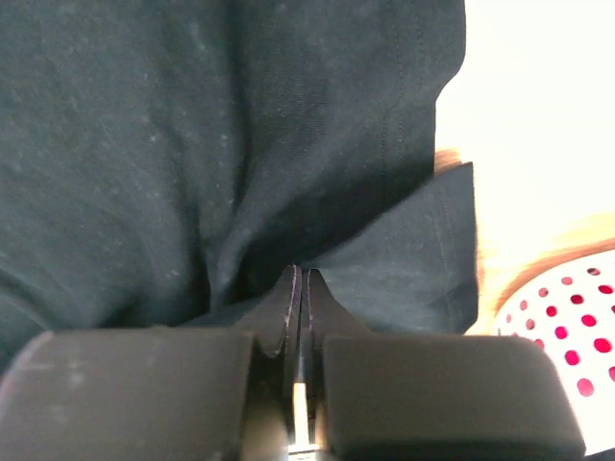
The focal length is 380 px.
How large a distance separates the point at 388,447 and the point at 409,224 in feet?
0.43

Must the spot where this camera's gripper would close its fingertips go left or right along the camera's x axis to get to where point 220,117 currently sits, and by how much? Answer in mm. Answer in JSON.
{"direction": "left", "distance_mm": 29}

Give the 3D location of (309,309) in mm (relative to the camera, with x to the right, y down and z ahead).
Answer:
(0, 21, 98)

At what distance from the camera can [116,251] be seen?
0.17 metres

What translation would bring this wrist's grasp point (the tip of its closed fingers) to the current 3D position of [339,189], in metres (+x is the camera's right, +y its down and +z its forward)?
(0.015, -0.034, 0.001)

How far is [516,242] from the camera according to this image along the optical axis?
183mm

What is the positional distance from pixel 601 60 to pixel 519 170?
0.05m

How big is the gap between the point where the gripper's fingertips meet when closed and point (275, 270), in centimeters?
2.5

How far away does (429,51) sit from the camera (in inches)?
4.76

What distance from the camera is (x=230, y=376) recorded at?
0.109 ft

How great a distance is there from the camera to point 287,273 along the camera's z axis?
0.13 meters

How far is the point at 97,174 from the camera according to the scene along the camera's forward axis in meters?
0.14

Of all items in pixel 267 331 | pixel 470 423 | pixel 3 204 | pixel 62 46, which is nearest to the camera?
pixel 470 423

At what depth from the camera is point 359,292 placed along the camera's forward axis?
178 mm

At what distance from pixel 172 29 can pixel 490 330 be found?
0.751 ft

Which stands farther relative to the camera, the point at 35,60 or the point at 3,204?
the point at 3,204

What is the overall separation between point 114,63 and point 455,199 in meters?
0.14

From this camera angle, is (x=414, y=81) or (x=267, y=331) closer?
(x=267, y=331)

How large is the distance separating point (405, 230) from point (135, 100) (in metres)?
0.11

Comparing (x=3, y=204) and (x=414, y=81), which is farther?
(x=3, y=204)

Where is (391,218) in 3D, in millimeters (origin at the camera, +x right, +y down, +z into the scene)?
(33, -5, 152)

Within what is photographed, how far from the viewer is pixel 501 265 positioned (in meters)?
0.19

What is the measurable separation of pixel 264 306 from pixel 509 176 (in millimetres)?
122

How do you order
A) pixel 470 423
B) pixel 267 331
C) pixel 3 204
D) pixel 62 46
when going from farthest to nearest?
pixel 3 204 > pixel 62 46 > pixel 267 331 > pixel 470 423

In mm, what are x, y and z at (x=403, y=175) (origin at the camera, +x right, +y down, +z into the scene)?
(37, -22, 150)

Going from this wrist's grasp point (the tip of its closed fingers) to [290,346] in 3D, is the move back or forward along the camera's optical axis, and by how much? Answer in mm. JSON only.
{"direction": "back", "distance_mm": 75}

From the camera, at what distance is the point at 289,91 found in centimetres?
12.9
